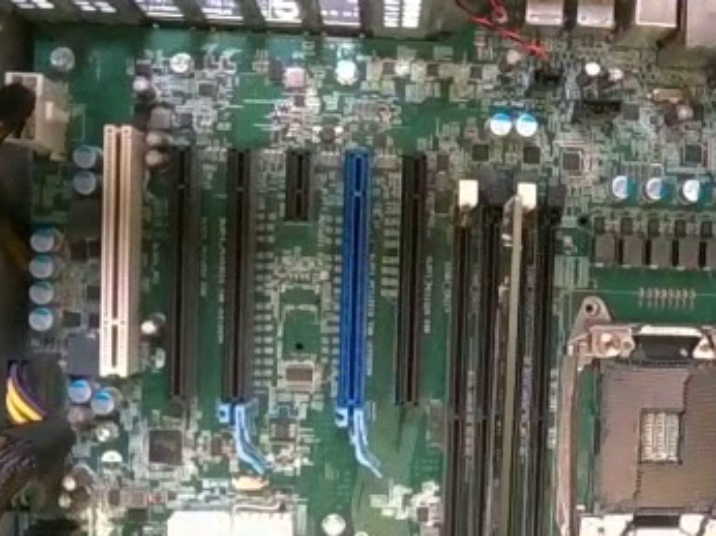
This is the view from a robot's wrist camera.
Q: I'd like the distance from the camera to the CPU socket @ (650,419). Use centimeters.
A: It's 29.2 centimeters away.
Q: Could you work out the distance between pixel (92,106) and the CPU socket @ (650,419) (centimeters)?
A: Looks like 23.2 centimeters.
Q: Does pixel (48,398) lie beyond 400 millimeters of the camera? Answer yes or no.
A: no
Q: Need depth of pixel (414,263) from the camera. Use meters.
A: Roughly 0.288 meters from the viewpoint.
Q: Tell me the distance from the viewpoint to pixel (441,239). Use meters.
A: About 0.297 meters.
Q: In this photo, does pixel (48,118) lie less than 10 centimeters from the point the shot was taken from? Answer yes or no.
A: no
